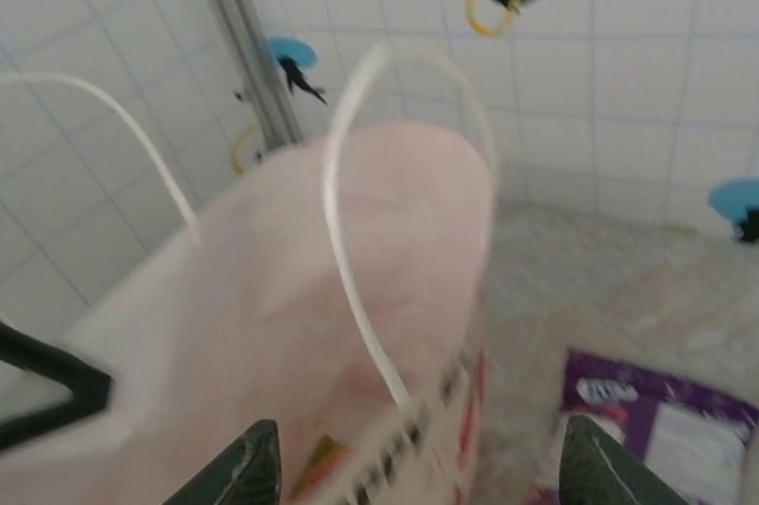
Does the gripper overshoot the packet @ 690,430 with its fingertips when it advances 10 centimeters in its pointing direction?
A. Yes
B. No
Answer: B
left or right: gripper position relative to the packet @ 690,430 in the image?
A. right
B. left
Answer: B
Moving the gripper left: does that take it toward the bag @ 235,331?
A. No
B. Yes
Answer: B
